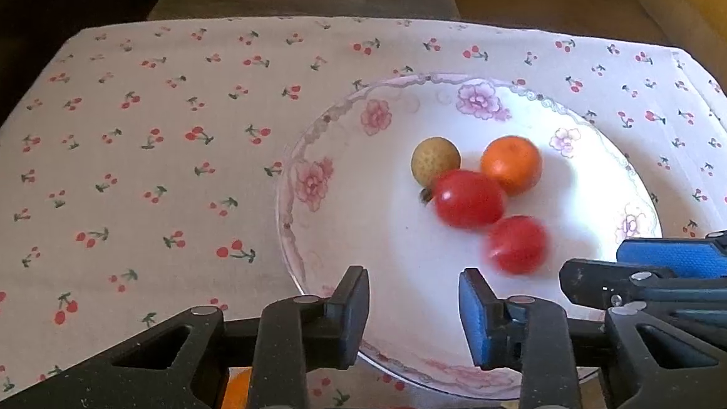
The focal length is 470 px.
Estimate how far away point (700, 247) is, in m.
0.159
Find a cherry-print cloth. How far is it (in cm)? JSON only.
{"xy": [121, 201], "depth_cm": 21.6}
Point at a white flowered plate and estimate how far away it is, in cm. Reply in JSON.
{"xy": [350, 207], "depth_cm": 22.7}
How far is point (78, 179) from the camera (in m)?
0.219
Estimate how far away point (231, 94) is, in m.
0.286
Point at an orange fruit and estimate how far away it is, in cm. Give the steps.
Position in the image: (510, 158)
Edges: (490, 143), (536, 182)
Apparent size = √((536 - 490)² + (182 - 143)²) = 60 px
Physical size ≈ 3.2 cm
Distance from the camera = focal length × physical size / apparent size = 470 × 3.2 / 60 = 25.1 cm
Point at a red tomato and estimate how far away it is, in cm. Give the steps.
Position in the image: (468, 198)
Edges: (433, 198), (504, 198)
Apparent size = 504 - 433 = 71 px
Physical size ≈ 3.5 cm
Distance from the camera = focal length × physical size / apparent size = 470 × 3.5 / 71 = 23.2 cm
